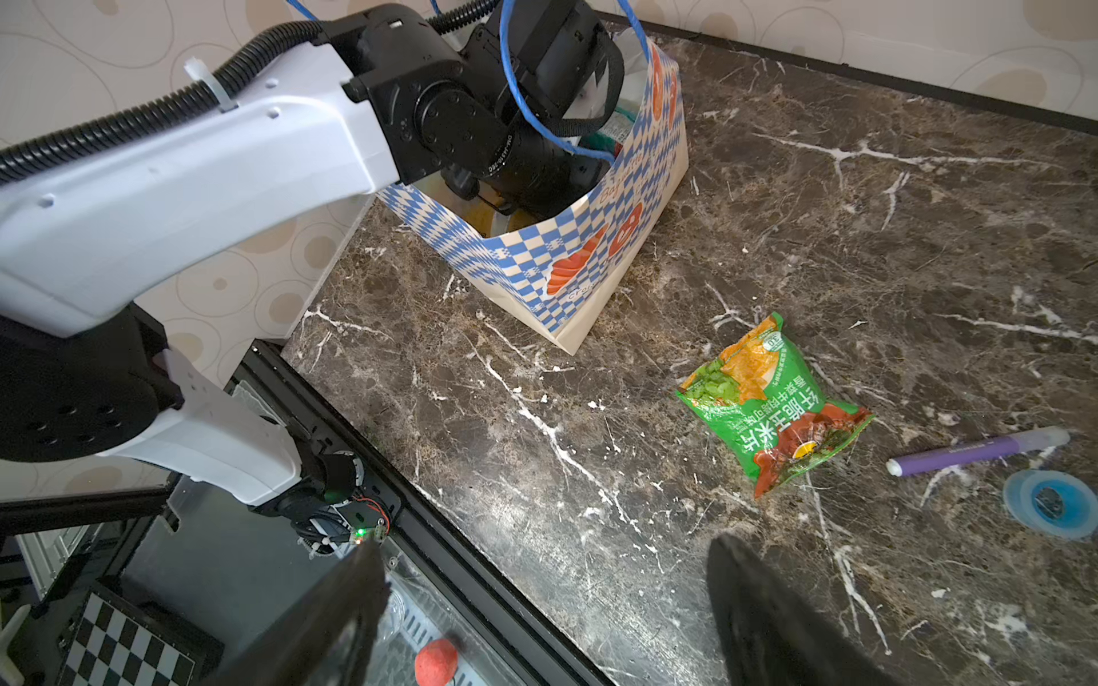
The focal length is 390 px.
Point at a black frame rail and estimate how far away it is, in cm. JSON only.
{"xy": [505, 618], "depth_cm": 44.9}
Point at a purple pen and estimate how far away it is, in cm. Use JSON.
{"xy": [989, 449], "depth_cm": 34.6}
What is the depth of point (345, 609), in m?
0.078
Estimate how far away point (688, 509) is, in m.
0.417
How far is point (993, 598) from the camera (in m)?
0.333
